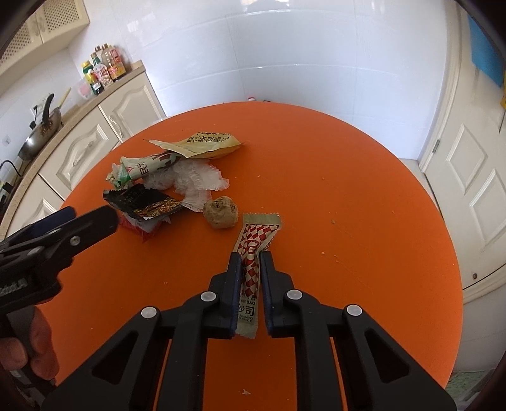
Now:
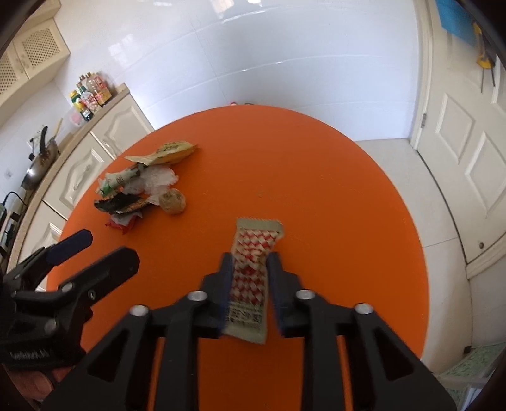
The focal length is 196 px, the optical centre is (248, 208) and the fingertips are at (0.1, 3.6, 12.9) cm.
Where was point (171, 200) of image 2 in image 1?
[224, 213]
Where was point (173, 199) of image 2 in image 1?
[226, 211]
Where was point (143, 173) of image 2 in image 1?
[176, 165]
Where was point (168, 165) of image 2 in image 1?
[207, 160]
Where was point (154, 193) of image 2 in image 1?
[189, 194]
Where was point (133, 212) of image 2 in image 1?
[160, 217]
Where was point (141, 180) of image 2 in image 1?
[172, 174]
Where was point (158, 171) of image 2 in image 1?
[199, 168]
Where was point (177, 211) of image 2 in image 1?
[228, 225]
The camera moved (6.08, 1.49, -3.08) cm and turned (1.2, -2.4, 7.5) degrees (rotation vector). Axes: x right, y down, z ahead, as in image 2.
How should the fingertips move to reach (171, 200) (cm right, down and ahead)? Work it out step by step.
Match in image 1: (224, 213)
Lens distortion: small
Without the rotation = (224, 213) rotated by (-1.2, 2.4, -7.5) degrees = (233, 220)
Shift in x = 233 - 171 = 62 px
Pixels from centre = 233 - 248 = -15 px
Depth = (focal length * move right - pixels from centre * move ahead) / shift = (196 * 6.08 - (-15) * (-3.08)) / 62 = (1191.68 - 46.2) / 62 = 1145.48 / 62 = 18.5 cm
Right of the camera ≈ -7.6 cm
Down from the camera ≈ -0.8 cm
From the fingertips = (right, down, depth) - fingertips = (-7.6, -0.8, 18.5) - (0.1, 3.6, 12.9) = (-7.7, -4.4, 5.6) cm
Between the fingers? no
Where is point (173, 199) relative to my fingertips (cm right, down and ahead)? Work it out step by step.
Match in image 1: (226, 211)
Lens distortion: small
Without the rotation = (226, 211) rotated by (-1.2, 2.4, -7.5) degrees = (235, 217)
Shift in x = 235 - 173 = 62 px
Pixels from centre = 235 - 248 = -13 px
Depth = (focal length * move right - pixels from centre * move ahead) / shift = (196 * 6.08 - (-13) * (-3.08)) / 62 = (1191.68 - 40.04) / 62 = 1151.64 / 62 = 18.6 cm
Right of the camera ≈ -7.5 cm
Down from the camera ≈ -1.0 cm
From the fingertips = (right, down, depth) - fingertips = (-7.5, -1.0, 18.6) - (0.1, 3.6, 12.9) = (-7.6, -4.6, 5.7) cm
Between the fingers? no
